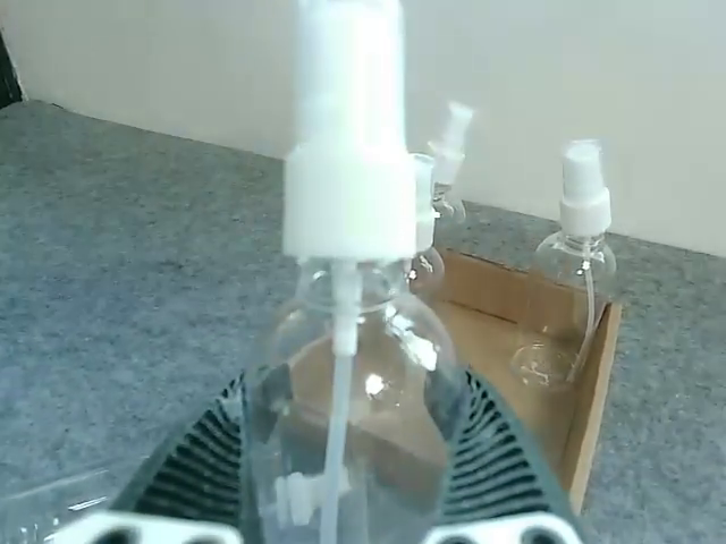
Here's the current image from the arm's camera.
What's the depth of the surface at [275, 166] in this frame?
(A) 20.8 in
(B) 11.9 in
(A)
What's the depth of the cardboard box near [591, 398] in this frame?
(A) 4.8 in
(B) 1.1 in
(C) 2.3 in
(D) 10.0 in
(D)
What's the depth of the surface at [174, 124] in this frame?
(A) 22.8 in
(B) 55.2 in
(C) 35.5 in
(A)
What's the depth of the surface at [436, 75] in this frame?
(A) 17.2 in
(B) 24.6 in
(A)
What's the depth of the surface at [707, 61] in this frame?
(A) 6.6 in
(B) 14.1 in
(B)
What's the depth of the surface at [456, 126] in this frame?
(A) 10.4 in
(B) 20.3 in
(A)
